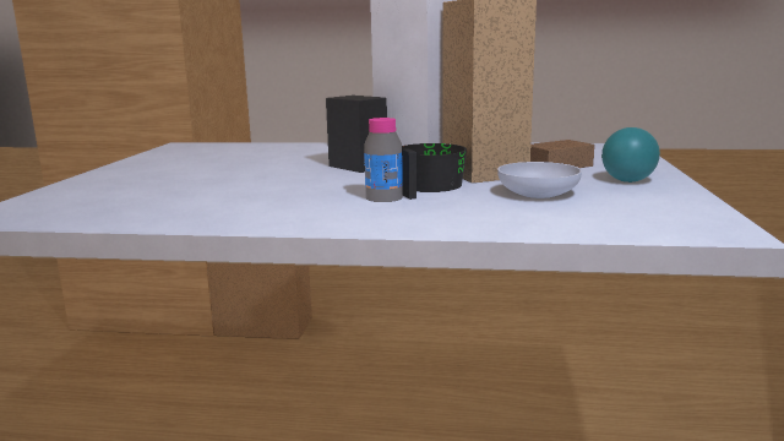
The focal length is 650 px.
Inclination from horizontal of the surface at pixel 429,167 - 83°
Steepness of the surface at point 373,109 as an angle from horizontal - 90°
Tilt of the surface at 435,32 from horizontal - 90°
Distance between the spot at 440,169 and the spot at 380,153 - 0.084 meters
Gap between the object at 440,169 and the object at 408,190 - 0.012 meters
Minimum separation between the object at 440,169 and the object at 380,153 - 0.018 meters
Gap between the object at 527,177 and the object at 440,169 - 0.044 meters
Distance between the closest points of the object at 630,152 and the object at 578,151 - 0.060 meters
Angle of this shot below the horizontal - 16°
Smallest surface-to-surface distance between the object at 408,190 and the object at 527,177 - 0.094 meters
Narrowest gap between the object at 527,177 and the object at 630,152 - 0.055 meters
